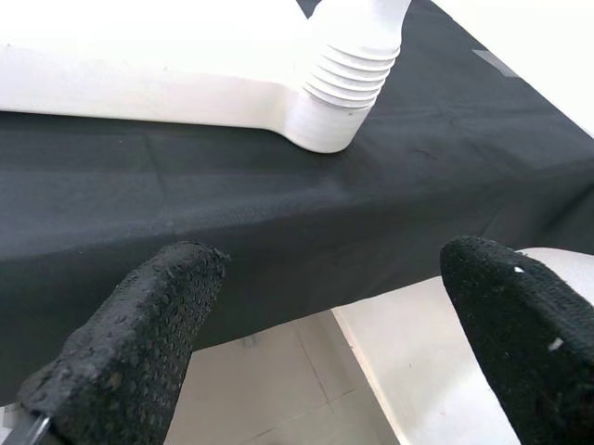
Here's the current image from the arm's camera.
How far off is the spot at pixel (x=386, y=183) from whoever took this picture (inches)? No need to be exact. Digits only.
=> 10
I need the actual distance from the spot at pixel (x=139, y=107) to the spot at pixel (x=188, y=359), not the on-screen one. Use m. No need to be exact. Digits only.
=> 0.18
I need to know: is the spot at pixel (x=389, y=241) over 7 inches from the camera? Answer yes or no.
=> Yes.
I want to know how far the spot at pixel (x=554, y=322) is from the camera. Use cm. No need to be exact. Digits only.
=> 6
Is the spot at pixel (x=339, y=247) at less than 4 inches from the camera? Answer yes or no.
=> No.
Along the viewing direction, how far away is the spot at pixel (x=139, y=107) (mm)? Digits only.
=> 216
